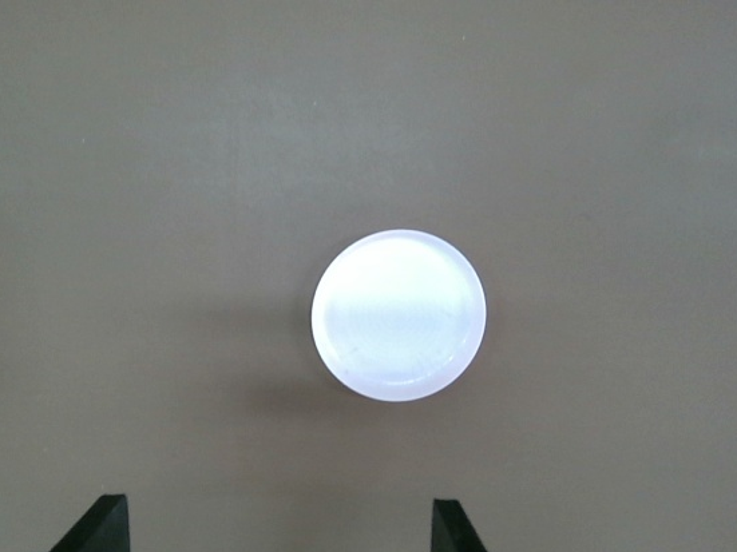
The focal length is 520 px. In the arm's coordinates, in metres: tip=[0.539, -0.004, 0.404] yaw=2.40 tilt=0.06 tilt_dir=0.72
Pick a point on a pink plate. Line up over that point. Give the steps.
Pink plate: at (399, 316)
Where the gripper would land: (307, 312)
Offset right in the image ≈ 0.100 m
Offset up in the image ≈ -0.004 m
Image right, in the arm's axes = (cos(yaw), sin(yaw)) = (cos(2.40), sin(2.40)) = (-0.737, 0.675)
Image up, in the arm's axes = (-sin(yaw), cos(yaw)) = (-0.675, -0.737)
Move = offset right · image right + offset up · image up = 0.100 · (-0.737, 0.675) + (-0.004) · (-0.675, -0.737) = (-0.071, 0.070) m
Target = tip + move = (0.539, -0.004) + (-0.071, 0.070) = (0.468, 0.066) m
Length of the move = √((-0.071)² + 0.070²) = 0.100 m
Lined up to begin with (within 0.02 m)? 0.100 ≥ 0.02, so no
